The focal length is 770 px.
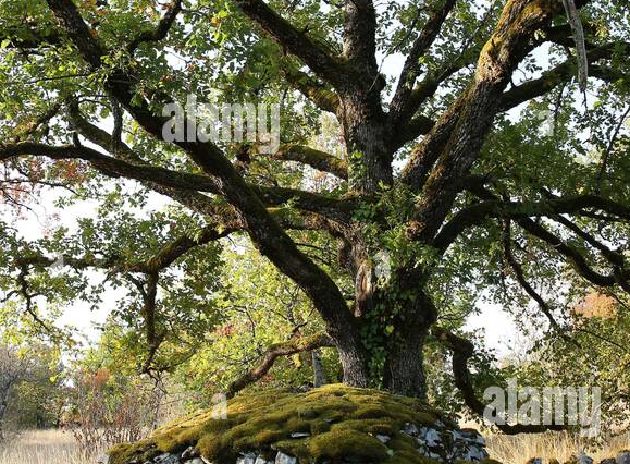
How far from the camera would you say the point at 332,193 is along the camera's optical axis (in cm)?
1373

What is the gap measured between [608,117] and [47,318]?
32.9ft

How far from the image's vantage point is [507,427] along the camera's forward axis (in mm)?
14429

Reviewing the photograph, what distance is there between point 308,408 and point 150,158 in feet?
18.2

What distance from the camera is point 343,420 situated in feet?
24.5

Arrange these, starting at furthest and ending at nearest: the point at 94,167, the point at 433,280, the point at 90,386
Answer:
the point at 90,386
the point at 433,280
the point at 94,167

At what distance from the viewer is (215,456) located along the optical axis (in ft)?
23.8

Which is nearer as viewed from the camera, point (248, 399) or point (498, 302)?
point (248, 399)

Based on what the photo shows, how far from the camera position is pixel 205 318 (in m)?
14.4

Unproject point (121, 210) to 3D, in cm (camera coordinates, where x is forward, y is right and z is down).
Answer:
(1330, -341, -37)

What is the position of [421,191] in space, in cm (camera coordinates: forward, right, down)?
(1099, 145, -58)

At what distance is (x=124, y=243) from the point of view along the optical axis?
13.1m

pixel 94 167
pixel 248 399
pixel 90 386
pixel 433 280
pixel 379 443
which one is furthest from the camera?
pixel 90 386

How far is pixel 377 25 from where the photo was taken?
13903mm

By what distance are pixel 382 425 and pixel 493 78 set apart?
4664mm

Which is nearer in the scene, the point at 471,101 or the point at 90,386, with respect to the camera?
the point at 471,101

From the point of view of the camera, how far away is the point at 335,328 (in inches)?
451

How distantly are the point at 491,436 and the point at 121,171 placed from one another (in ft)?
29.7

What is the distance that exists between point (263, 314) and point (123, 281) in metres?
4.18

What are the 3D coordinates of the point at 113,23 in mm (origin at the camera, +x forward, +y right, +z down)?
(10056, -2718, -2814)

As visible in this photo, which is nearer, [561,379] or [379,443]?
[379,443]

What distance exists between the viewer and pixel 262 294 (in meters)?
16.9

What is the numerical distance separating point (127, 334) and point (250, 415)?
6761mm
